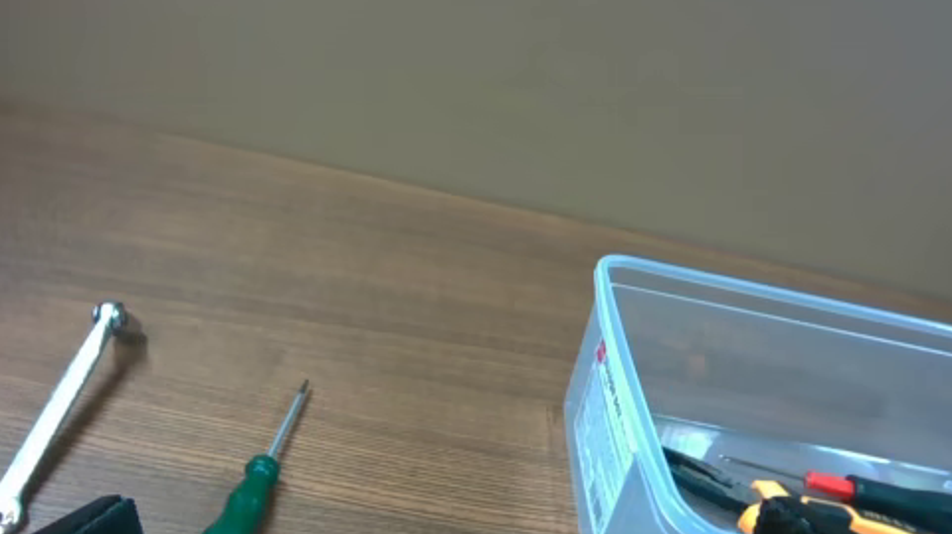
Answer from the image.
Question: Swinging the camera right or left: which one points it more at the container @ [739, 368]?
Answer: Right.

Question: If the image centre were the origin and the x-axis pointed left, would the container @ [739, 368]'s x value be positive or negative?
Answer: Negative.

